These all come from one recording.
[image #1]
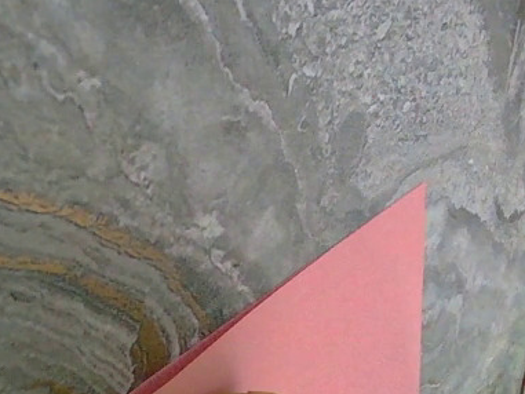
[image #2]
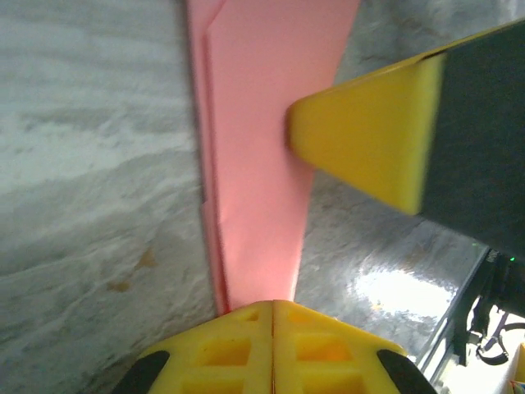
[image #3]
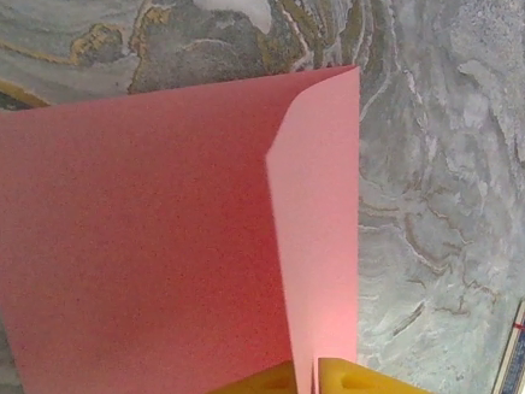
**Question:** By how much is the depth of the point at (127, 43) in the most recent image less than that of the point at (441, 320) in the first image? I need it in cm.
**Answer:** 7.8 centimetres

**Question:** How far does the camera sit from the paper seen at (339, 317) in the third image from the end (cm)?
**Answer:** About 11.7 centimetres

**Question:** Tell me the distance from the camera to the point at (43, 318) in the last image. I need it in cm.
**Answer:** About 8.8 centimetres

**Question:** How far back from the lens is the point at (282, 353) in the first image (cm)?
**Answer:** About 10.2 centimetres

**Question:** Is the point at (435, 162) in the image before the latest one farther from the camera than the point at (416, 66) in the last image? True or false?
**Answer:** False

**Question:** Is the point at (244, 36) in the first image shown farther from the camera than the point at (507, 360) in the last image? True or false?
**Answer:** False

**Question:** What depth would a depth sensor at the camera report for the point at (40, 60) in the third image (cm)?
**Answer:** About 8.0 centimetres

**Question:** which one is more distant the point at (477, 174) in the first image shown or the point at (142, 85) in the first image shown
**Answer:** The point at (477, 174) in the first image shown

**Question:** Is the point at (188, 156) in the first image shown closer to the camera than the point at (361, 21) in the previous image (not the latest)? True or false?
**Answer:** True

